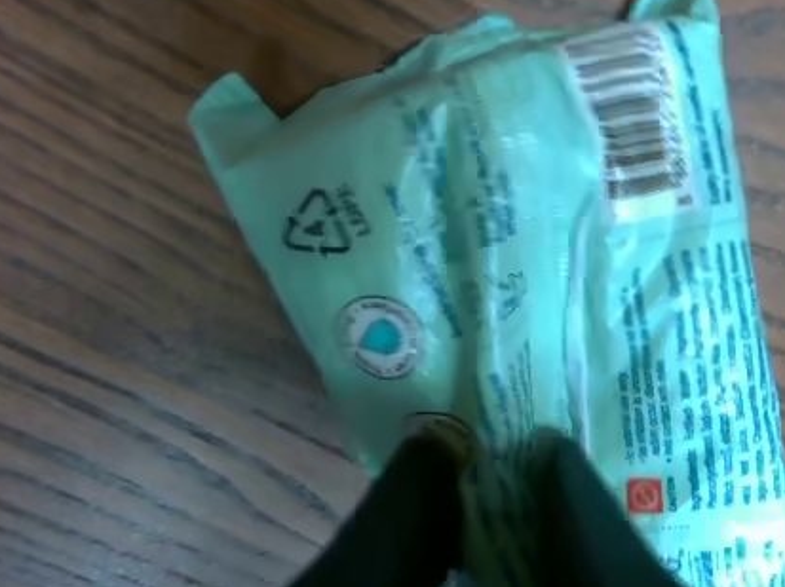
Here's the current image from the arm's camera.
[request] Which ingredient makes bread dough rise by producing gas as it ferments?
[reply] Yeast
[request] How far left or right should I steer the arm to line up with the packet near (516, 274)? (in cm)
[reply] 0.6 cm right
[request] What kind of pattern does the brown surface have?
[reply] Streaky wood grain
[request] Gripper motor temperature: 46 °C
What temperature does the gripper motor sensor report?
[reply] 46 °C
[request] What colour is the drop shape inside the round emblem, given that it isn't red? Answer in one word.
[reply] Blue
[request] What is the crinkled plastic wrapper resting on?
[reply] The wrapper is resting on a wooden surface.
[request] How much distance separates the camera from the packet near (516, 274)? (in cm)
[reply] 8.0 cm
